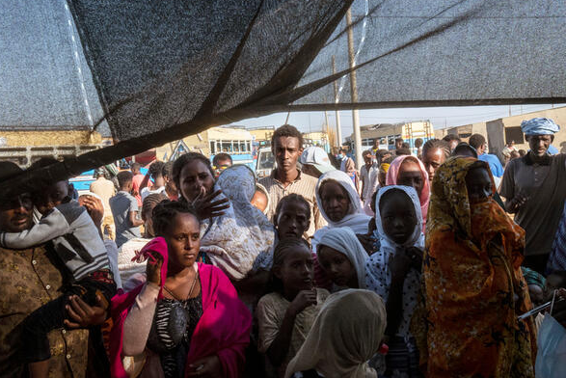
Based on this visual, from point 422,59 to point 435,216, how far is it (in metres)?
1.22

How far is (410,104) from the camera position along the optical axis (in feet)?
5.91

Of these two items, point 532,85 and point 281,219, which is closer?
point 532,85

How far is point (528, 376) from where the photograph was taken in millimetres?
2681

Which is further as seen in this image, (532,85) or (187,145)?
(187,145)

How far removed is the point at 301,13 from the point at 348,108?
35 cm

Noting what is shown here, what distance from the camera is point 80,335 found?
2533mm

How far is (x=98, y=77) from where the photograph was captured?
156 centimetres

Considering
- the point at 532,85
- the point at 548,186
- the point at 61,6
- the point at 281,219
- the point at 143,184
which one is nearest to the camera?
the point at 61,6

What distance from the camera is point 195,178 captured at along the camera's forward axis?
3257mm

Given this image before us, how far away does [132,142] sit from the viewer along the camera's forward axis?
1.60 meters

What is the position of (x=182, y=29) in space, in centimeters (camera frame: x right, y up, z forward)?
(-31, 49, 159)

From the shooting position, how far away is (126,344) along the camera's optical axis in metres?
2.42

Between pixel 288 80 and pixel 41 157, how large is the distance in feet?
2.61

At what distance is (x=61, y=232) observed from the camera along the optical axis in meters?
2.42

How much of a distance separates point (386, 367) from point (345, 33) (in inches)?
75.4

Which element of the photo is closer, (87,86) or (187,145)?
(87,86)

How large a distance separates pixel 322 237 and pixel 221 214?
0.64m

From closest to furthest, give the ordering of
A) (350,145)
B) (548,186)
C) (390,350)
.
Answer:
(390,350)
(548,186)
(350,145)

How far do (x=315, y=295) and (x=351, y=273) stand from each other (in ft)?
1.36

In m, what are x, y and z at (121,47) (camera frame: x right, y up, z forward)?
(-0.49, 0.43, 1.55)

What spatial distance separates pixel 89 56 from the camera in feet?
5.05

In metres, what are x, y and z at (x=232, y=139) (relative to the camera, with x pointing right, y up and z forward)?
(-1.40, 1.38, 14.47)
